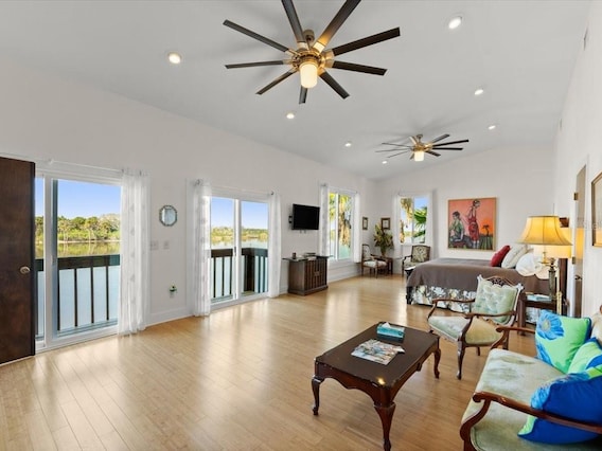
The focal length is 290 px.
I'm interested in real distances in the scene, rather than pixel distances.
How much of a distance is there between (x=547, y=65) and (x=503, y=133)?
3015mm

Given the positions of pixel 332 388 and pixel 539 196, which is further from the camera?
pixel 539 196

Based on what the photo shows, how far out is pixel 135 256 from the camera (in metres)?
3.82

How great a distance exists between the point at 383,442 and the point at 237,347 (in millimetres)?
1949

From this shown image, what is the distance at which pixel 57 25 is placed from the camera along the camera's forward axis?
2.62 m

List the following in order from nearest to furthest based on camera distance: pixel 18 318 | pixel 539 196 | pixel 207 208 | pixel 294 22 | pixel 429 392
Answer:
pixel 294 22
pixel 429 392
pixel 18 318
pixel 207 208
pixel 539 196

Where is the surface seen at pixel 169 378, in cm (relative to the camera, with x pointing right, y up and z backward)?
(-122, -141, -270)

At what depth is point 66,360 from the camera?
119 inches

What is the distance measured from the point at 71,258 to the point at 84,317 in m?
0.80

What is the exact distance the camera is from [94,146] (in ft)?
11.7

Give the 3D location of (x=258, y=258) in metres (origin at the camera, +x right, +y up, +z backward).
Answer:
(-0.87, -0.67, -5.89)

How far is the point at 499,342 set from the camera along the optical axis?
2.51 m

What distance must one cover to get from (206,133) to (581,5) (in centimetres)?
460

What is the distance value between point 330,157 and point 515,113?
3.50m

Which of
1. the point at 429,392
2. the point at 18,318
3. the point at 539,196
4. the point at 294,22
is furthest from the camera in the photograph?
the point at 539,196

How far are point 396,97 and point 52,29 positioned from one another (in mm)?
4023

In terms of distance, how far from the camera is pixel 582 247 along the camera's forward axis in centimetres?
302

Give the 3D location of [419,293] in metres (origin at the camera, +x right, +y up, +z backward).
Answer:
(2.16, -1.25, -5.45)

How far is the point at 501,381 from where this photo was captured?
6.13 feet

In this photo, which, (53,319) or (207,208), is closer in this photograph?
(53,319)

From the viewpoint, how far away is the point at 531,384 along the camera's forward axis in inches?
71.2

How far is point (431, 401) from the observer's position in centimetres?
242

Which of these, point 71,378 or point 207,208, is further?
point 207,208
